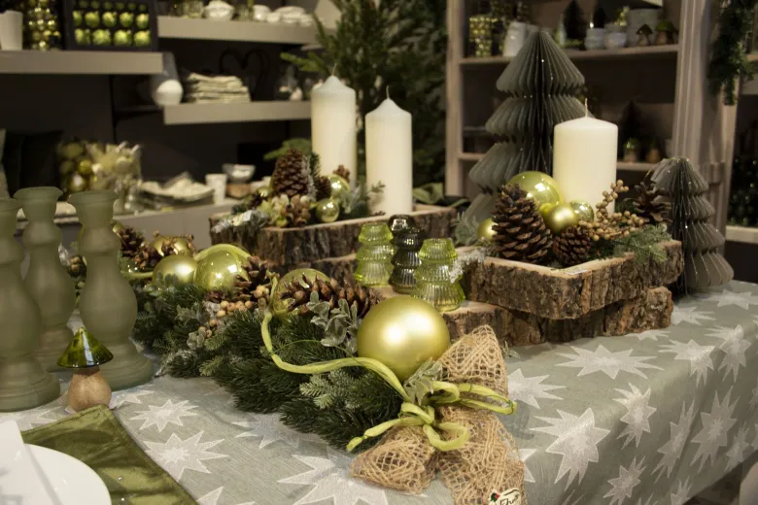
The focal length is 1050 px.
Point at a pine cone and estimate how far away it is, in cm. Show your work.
Position in the image: (327, 294)
Edges: (281, 291), (375, 298)
Size in the image = √((375 - 281)² + (298 - 291)²) = 94 px
Physical size ≈ 10.5 cm
Distance = focal length × physical size / size in the image = 1050 × 10.5 / 94 = 117.3 cm
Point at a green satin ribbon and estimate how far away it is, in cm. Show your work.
Position in the image: (408, 405)
Edges: (266, 349), (515, 411)
Size in the image = √((515 - 266)² + (411 - 349)²) = 257 px
Physical size ≈ 25.4 cm
Distance = focal length × physical size / size in the image = 1050 × 25.4 / 257 = 103.8 cm
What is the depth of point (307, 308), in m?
1.159
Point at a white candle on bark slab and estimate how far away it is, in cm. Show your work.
Position in the image: (390, 157)
Edges: (388, 92), (394, 213)
Size in the image = √((394 - 388)² + (213 - 92)²) = 121 px
Physical size ≈ 19.1 cm
Distance = focal length × physical size / size in the image = 1050 × 19.1 / 121 = 165.7 cm
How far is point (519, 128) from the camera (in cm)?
161.2
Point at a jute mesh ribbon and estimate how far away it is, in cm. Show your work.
Position in the image: (465, 460)
Edges: (413, 491), (504, 365)
Size in the image = √((504 - 413)² + (491 - 365)²) = 155 px
Physical size ≈ 15.1 cm
Distance = focal length × physical size / size in the image = 1050 × 15.1 / 155 = 102.3 cm
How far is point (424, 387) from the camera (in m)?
1.040
